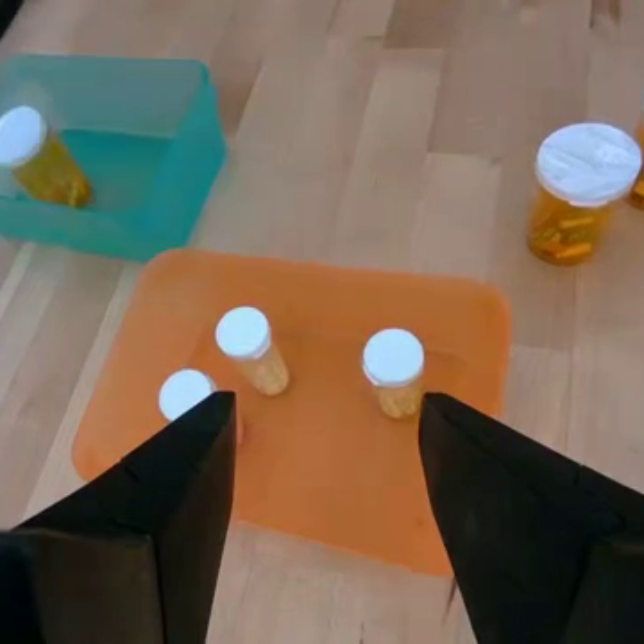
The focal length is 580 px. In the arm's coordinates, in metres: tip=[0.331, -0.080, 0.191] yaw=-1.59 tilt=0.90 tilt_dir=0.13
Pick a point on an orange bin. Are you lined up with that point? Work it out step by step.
Orange bin: at (313, 322)
Going straight down, the gripper lands at: (374, 577)
Offset right in the image ≈ -0.023 m
Offset up in the image ≈ 0.135 m
Image right, in the arm's axes = (cos(yaw), sin(yaw)) = (cos(-1.59), sin(-1.59)) = (-0.019, -1.000)
Image up, in the arm's axes = (-sin(yaw), cos(yaw)) = (1.000, -0.019)
Move = offset right * image right + offset up * image up = -0.023 * (-0.019, -1.000) + 0.135 * (1.000, -0.019) = (0.135, 0.020) m
Goal = tip + move = (0.331, -0.080) + (0.135, 0.020) = (0.466, -0.060) m
Distance to move = sqrt(0.135^2 + 0.020^2) = 0.136 m
Lined up (within 0.02 m)? 0.136 >= 0.02, so no
